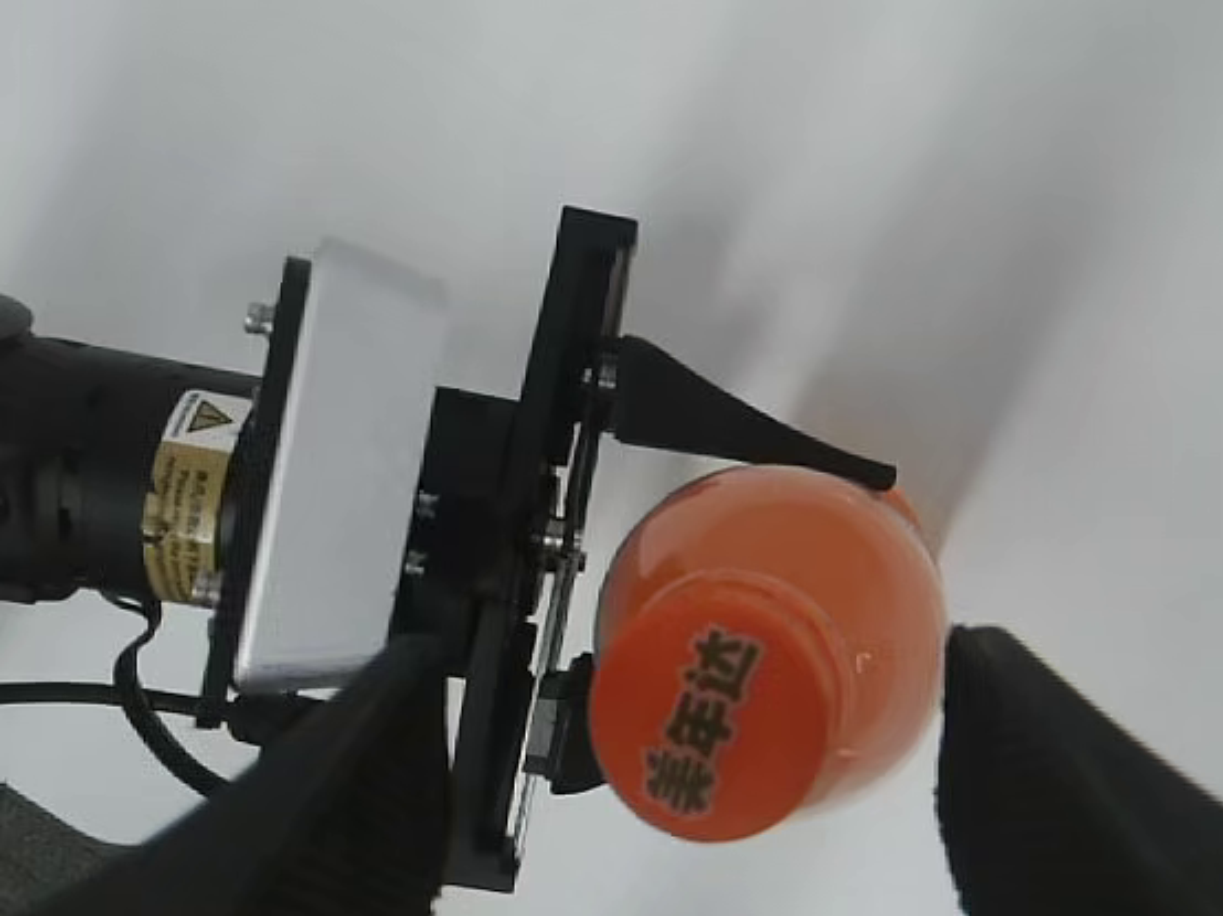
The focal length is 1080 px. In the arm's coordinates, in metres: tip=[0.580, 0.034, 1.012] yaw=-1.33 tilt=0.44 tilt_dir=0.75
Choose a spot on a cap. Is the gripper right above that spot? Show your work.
Cap: at (711, 720)
Spot straight below the gripper: (710, 705)
Offset right in the image ≈ 0.000 m
Offset up in the image ≈ -0.002 m
Image right, in the arm's axes = (cos(yaw), sin(yaw)) = (cos(-1.33), sin(-1.33)) = (0.238, -0.971)
Image up, in the arm's axes = (-sin(yaw), cos(yaw)) = (0.971, 0.238)
Move = offset right · image right + offset up · image up = 0.000 · (0.238, -0.971) + (-0.002) · (0.971, 0.238) = (-0.002, 0.000) m
Target = tip + move = (0.580, 0.034) + (-0.002, 0.000) = (0.578, 0.034) m
Length of the move = √((-0.002)² + 0.000²) = 0.002 m
Lined up (within 0.02 m)? 0.002 < 0.02, so yes
